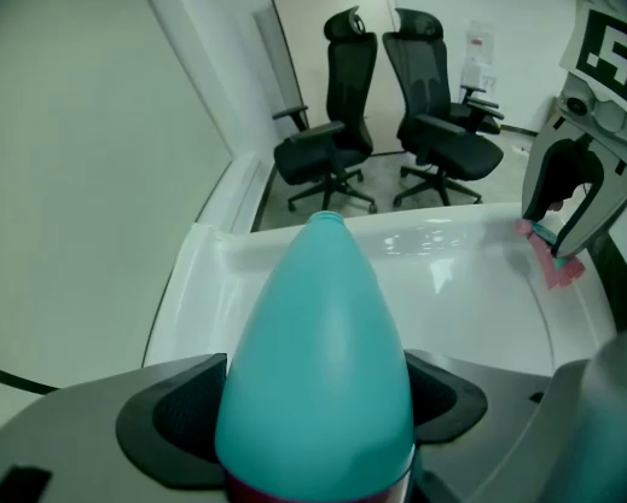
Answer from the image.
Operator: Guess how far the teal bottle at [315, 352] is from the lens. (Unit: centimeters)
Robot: 7 cm
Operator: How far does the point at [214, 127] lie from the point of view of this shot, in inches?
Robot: 45 in
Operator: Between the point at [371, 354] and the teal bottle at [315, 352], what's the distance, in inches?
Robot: 1 in
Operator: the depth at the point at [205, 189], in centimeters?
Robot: 108 cm
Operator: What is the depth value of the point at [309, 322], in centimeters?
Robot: 7 cm
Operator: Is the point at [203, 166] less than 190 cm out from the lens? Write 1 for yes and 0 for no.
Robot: 1
